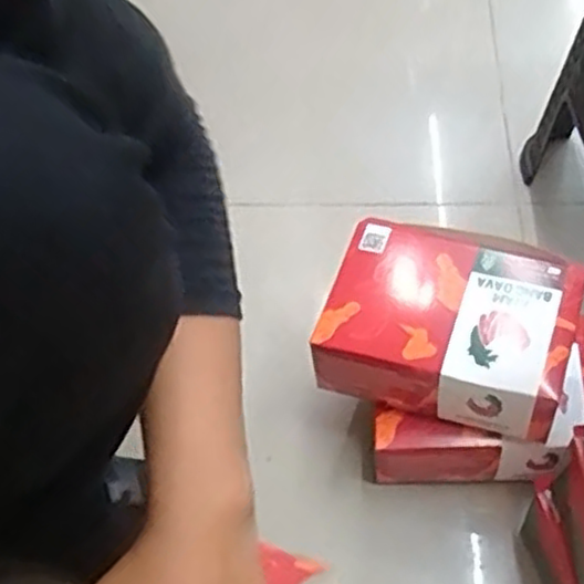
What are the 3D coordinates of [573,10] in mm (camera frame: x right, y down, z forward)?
(407, -395, 1163)

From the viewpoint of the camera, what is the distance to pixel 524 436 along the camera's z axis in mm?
530

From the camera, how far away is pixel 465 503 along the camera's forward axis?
58.5cm

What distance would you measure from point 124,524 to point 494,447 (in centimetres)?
26.8

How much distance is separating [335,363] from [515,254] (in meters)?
0.153

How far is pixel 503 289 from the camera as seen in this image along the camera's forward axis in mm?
541

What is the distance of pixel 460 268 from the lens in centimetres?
56.4

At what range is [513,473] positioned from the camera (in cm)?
57.6

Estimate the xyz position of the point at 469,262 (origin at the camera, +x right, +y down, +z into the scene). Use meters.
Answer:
(0.128, -0.020, 0.564)

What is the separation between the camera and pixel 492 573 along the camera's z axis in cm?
55.8

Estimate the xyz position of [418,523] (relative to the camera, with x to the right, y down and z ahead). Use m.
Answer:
(0.098, 0.178, 0.585)

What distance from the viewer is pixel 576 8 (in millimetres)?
1158

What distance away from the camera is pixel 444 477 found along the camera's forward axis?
0.577 metres

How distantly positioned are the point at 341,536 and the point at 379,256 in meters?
0.212

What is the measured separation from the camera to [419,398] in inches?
21.39
